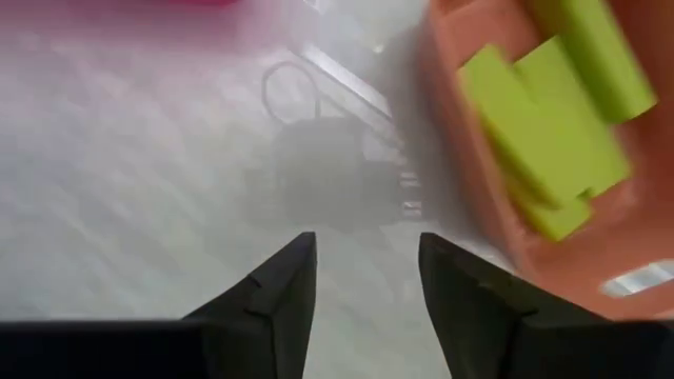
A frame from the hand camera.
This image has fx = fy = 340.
What's the z-distance of pixel column 309, row 56 from the camera in mm? A rough figure will do. Number only.

173

Which one is less deep in the scene, pixel column 299, row 330 or pixel column 551, row 65?

pixel column 299, row 330

What distance separates pixel column 261, row 191 from the camera in mm? A rough figure will do. Number only.

182

distance from camera to pixel column 81, row 167 in mm? A rough figure will do. Number only.

180

